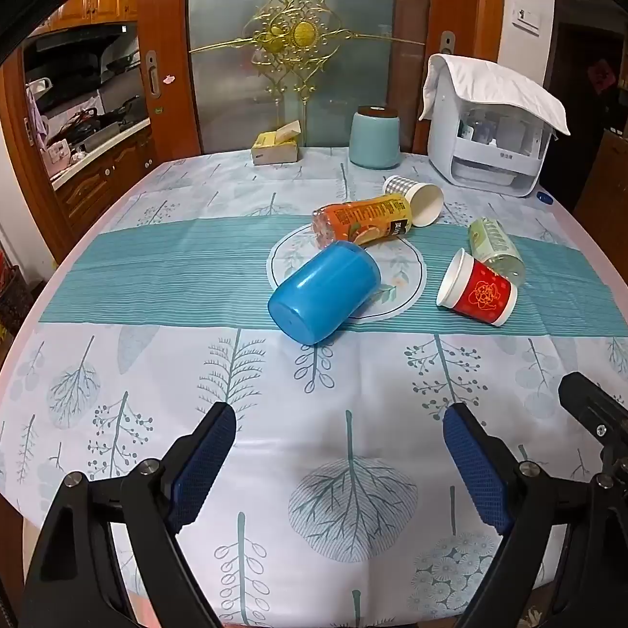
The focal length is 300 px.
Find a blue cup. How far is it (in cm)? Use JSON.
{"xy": [317, 297], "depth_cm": 25.9}
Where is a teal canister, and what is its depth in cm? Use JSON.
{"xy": [374, 145], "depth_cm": 52.8}
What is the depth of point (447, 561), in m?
0.165
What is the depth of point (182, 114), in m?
0.569
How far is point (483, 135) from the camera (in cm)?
45.2
